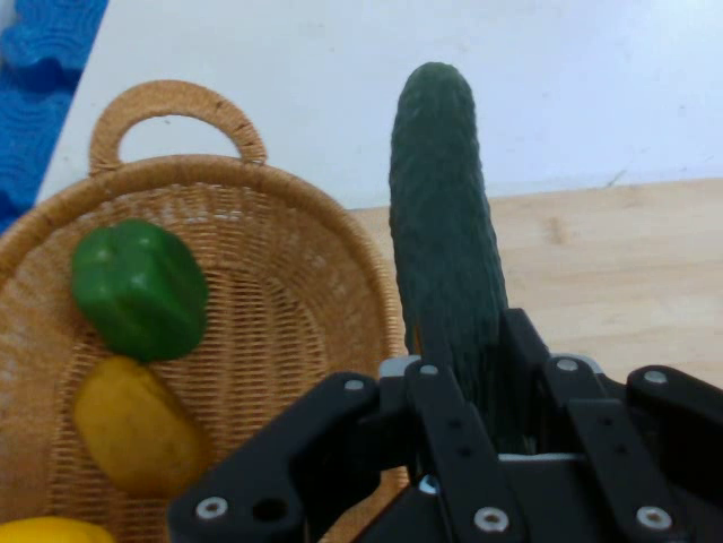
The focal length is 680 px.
distance from camera to the blocky green pepper @ column 141, row 289? Answer in mm. A rough figure will do. Number only. Answer: 389
Can you tell how far pixel column 267, row 199 is from the camera? Answer in mm. A rough figure will do. Number only. Answer: 453
Determine whether pixel column 174, row 222 is located at a distance greater than 800 millimetres from the camera. Answer: No.
Guess how far pixel column 201, row 239 is from the lens. Answer in mm. A rough figure will do. Number only. Answer: 470
Can you tell how far pixel column 373, row 78 is from the camera? Answer in mm. A rough figure will do. Number only. Answer: 577
Pick the farther one: pixel column 623, row 519 or pixel column 356, row 307. Answer: pixel column 356, row 307
Pixel column 296, row 363: more than 660 millimetres from the lens or not? Answer: No.
How distant is the blocky green pepper @ column 141, row 289 from pixel column 267, row 199? Answer in mm. A rough figure will do. Number only. Answer: 106
